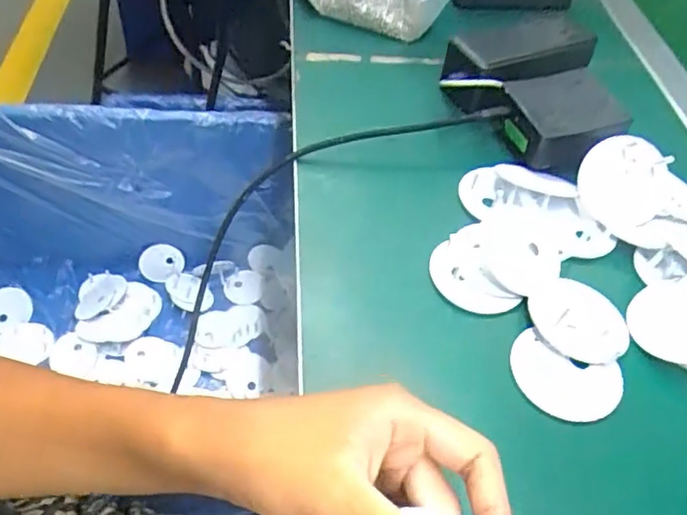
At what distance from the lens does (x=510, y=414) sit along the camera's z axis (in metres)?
0.344

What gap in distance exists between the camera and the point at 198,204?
774mm

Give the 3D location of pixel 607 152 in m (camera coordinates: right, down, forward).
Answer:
(0.181, -0.072, 0.413)

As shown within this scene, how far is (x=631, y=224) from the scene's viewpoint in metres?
0.423

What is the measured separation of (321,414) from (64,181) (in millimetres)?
594

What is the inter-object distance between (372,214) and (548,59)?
0.642 feet

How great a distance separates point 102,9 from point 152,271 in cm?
78.9

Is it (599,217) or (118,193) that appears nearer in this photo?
(599,217)

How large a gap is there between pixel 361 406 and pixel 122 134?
0.548 metres

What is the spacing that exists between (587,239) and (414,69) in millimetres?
220

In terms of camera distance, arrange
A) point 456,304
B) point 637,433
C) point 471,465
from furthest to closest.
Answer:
point 456,304 > point 637,433 > point 471,465

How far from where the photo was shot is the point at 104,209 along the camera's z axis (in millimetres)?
764

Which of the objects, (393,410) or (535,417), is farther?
(535,417)

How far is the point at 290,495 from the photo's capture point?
23.1cm

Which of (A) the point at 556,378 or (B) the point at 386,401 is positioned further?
(A) the point at 556,378

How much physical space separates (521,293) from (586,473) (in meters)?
0.109

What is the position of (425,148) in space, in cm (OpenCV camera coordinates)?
(6.1, -8.0, 44.6)

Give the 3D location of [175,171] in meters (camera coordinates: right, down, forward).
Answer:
(-0.200, -0.103, 0.719)

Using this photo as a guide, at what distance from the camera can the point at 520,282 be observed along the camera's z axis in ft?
1.249

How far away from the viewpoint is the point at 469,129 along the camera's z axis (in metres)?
0.457

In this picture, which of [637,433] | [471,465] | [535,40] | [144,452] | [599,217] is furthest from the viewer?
[535,40]

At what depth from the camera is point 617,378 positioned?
0.347 meters

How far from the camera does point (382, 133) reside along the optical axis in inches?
17.27
